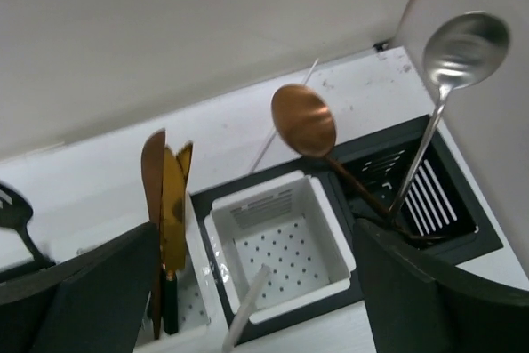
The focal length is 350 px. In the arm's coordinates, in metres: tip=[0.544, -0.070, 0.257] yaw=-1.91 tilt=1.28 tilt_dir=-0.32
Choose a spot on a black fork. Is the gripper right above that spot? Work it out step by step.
Black fork: at (5, 209)
Spot straight below the gripper: (275, 285)
Offset right in the image ≈ -0.158 m
Offset up in the image ≈ 0.029 m
Image right, in the arm's axes = (cos(yaw), sin(yaw)) = (cos(-1.91), sin(-1.91)) = (-0.333, -0.943)
Image up, in the arm's axes = (-sin(yaw), cos(yaw)) = (0.943, -0.333)
Move = offset right × image right + offset up × image up = -0.158 × (-0.333, -0.943) + 0.029 × (0.943, -0.333) = (0.080, 0.139) m
Goal = tip + move = (0.544, -0.070) + (0.080, 0.139) = (0.624, 0.069) m
Length of the move = √(0.080² + 0.139²) = 0.160 m
Lined up (within 0.02 m)? 0.160 ≥ 0.02, so no
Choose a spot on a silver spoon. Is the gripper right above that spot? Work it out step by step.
Silver spoon: at (466, 51)
Spot straight below the gripper: (275, 285)
Offset right in the image ≈ 0.127 m
Offset up in the image ≈ 0.117 m
Image right, in the arm's axes = (cos(yaw), sin(yaw)) = (cos(-1.91), sin(-1.91)) = (-0.333, -0.943)
Image up, in the arm's axes = (-sin(yaw), cos(yaw)) = (0.943, -0.333)
Move = offset right × image right + offset up × image up = 0.127 × (-0.333, -0.943) + 0.117 × (0.943, -0.333) = (0.068, -0.159) m
Goal = tip + move = (0.544, -0.070) + (0.068, -0.159) = (0.612, -0.229) m
Length of the move = √(0.068² + (-0.159)²) = 0.173 m
Lined up (within 0.02 m)? 0.173 ≥ 0.02, so no
